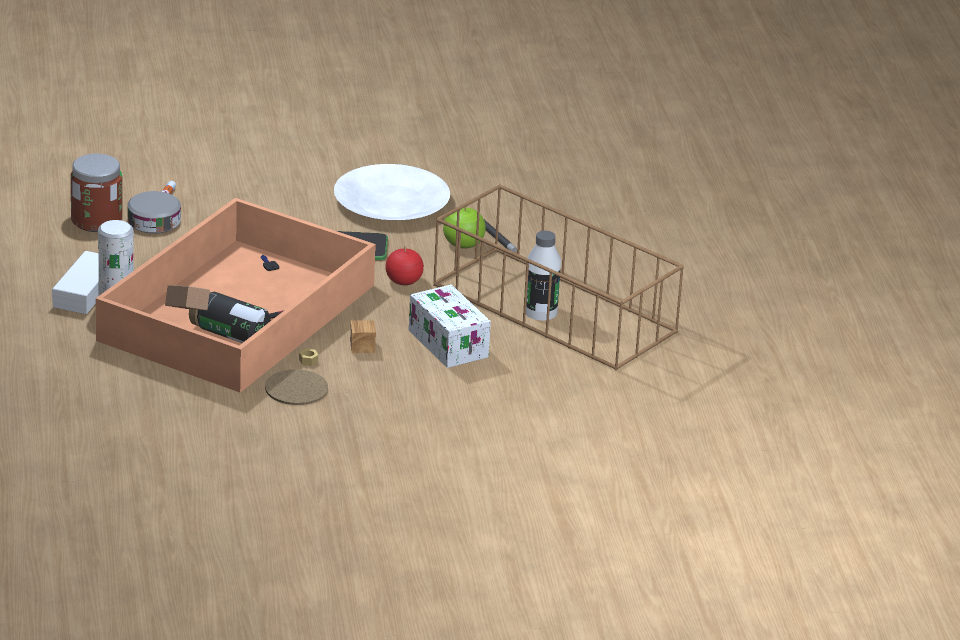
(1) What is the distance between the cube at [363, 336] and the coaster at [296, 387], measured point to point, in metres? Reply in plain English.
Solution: Around 0.15 m.
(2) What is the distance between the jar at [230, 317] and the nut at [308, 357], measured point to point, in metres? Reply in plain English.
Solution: Around 0.13 m.
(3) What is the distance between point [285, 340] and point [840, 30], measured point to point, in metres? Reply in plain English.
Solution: Around 1.54 m.
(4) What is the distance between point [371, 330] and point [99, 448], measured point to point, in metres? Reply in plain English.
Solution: Around 0.49 m.
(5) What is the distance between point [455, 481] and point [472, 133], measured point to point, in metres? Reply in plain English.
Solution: Around 1.07 m.
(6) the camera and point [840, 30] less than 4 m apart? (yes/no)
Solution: no
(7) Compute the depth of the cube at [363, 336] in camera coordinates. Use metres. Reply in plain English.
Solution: I'd estimate 5.21 m.
